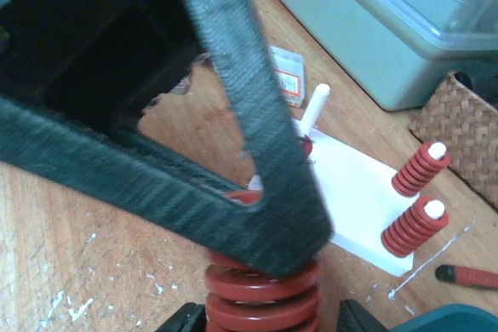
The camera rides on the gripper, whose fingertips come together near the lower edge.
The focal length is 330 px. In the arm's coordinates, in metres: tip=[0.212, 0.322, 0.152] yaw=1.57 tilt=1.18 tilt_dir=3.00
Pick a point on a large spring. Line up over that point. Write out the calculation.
Large spring: at (261, 328)
Where the gripper would land: (272, 316)
Gap right in the picture ≈ -0.009 m
Gap up in the picture ≈ -0.011 m
Picture right, in the arm's axes = (cos(yaw), sin(yaw)) = (cos(1.57), sin(1.57)) = (0.001, 1.000)
Picture up, in the arm's axes = (-sin(yaw), cos(yaw)) = (-1.000, 0.001)
Move = gap right * picture right + gap up * picture up = -0.009 * (0.001, 1.000) + (-0.011) * (-1.000, 0.001) = (0.011, -0.009) m
Target = tip + move = (0.212, 0.322) + (0.011, -0.009) = (0.223, 0.313) m
Length of the move = sqrt(0.011^2 + (-0.009)^2) = 0.014 m
Already lined up (within 0.02 m)? 0.014 < 0.02, so yes
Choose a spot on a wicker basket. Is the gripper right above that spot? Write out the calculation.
Wicker basket: at (495, 153)
Where the gripper would land: (272, 316)
Gap right in the picture ≈ 0.282 m
Gap up in the picture ≈ 0.240 m
Picture right, in the arm's axes = (cos(yaw), sin(yaw)) = (cos(1.57), sin(1.57)) = (0.001, 1.000)
Picture up, in the arm's axes = (-sin(yaw), cos(yaw)) = (-1.000, 0.001)
Move = gap right * picture right + gap up * picture up = 0.282 * (0.001, 1.000) + 0.240 * (-1.000, 0.001) = (-0.240, 0.282) m
Target = tip + move = (0.212, 0.322) + (-0.240, 0.282) = (-0.028, 0.604) m
Length of the move = sqrt((-0.240)^2 + 0.282^2) = 0.370 m
Lined up (within 0.02 m)? 0.370 >= 0.02, so no
